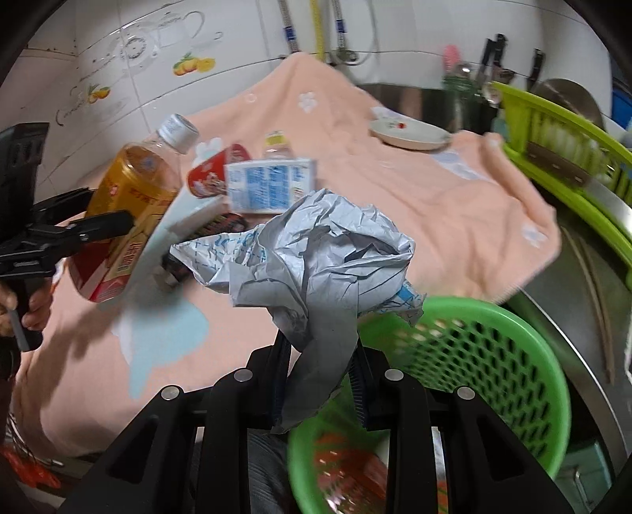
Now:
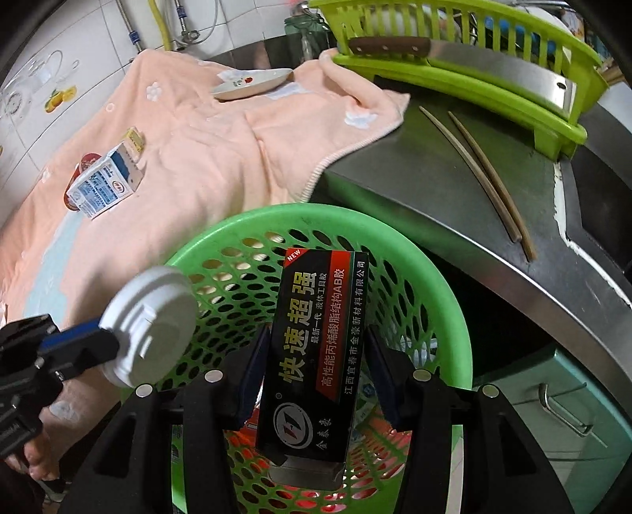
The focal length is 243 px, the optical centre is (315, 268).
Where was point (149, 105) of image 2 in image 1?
[301, 115]
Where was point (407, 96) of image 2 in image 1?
[554, 210]
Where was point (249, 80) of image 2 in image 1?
[402, 126]
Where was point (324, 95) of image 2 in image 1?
[497, 189]
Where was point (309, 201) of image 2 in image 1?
[496, 303]
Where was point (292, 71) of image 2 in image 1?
[450, 136]
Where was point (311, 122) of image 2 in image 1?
[502, 226]
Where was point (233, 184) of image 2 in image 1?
[447, 269]
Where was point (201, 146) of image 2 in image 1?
[401, 205]
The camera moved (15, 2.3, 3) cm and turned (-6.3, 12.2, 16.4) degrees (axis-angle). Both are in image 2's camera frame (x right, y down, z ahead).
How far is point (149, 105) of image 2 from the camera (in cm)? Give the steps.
Same point in image 1: (301, 115)
Lens distortion: too large to triangulate
Estimated depth ~ 35.1 cm
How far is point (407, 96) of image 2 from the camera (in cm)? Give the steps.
Same point in image 1: (554, 210)
Lens distortion: too large to triangulate
Estimated depth ~ 26.3 cm
